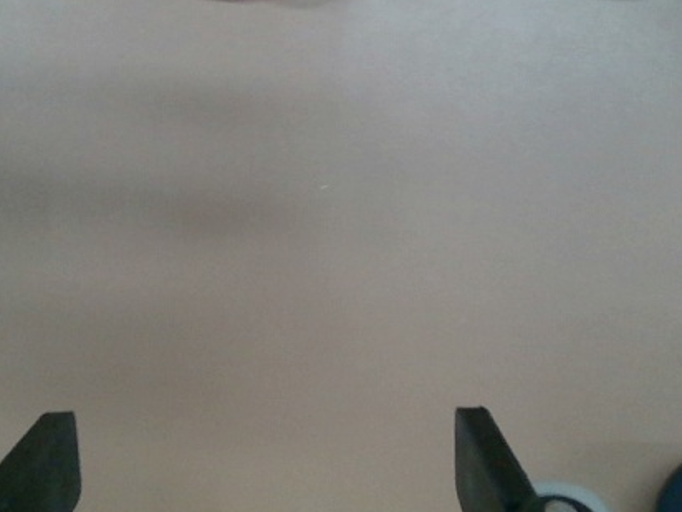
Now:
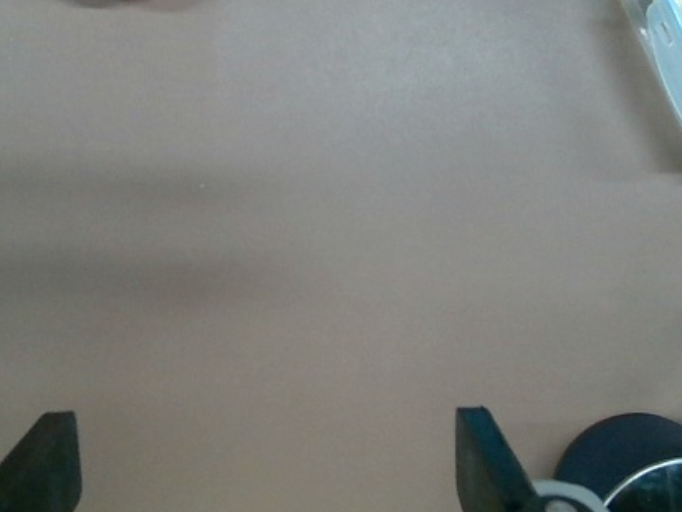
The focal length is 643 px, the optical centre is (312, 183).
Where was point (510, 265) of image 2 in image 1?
[635, 285]
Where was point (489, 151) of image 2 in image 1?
[625, 167]
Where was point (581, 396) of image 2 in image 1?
out of view
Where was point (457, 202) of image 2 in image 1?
[586, 218]
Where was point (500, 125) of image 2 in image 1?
[640, 140]
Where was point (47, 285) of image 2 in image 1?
[166, 274]
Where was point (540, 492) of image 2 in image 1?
on the gripper
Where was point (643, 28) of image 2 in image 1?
out of view
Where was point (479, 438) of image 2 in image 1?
on the gripper
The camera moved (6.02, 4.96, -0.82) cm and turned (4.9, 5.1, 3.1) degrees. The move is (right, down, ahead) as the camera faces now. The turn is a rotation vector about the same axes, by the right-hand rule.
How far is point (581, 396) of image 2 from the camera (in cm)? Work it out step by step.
In image 1: out of view, so can't triangulate
Depth ≈ 61.1 cm
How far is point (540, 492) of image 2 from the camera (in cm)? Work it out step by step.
In image 1: it moves with the camera, so can't triangulate
Depth ≈ 11.3 cm
